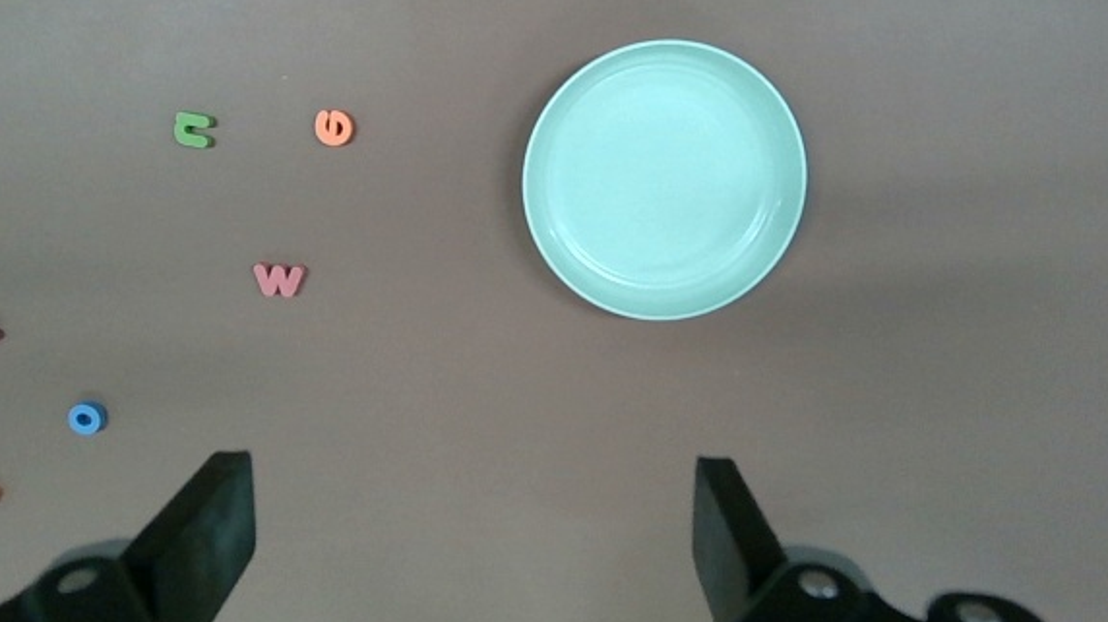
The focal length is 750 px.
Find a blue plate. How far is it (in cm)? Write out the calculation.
Position in the image: (665, 157)
Edges: (523, 180), (804, 180)
Size in pixels = 804 - 523 = 281 px
True size ~ 19.6 cm
Distance = focal length * true size / size in pixels = 750 * 19.6 / 281 = 52.3 cm
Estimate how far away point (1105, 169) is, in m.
0.544
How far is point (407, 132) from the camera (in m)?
0.540
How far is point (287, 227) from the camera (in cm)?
55.3
